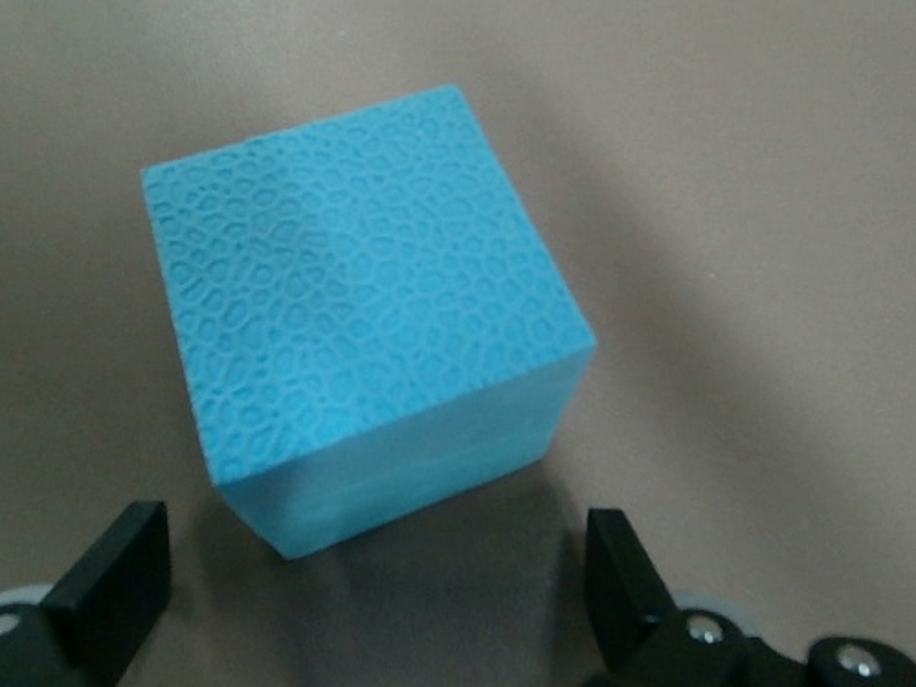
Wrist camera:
Input: my fingertips and the blue block: how far apart, in centimeters? Answer in a sentence.
Output: Distance is 7 cm.
